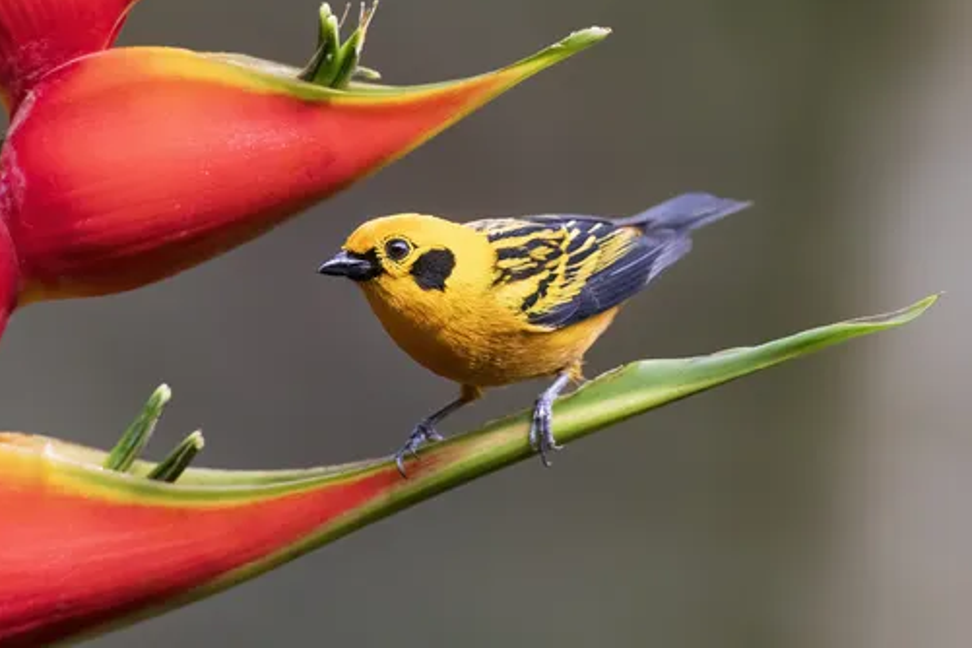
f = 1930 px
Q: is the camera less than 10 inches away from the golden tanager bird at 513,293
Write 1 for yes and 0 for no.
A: 0
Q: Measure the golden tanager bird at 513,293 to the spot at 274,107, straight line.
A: 6.7 inches
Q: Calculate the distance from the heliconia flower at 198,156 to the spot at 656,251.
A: 10.0 inches
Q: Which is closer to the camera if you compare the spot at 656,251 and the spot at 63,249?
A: the spot at 63,249
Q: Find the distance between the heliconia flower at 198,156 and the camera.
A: 18.5 inches
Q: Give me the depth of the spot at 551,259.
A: 25.7 inches
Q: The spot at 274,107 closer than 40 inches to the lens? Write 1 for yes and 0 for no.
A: 1
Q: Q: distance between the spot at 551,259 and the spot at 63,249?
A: 8.7 inches
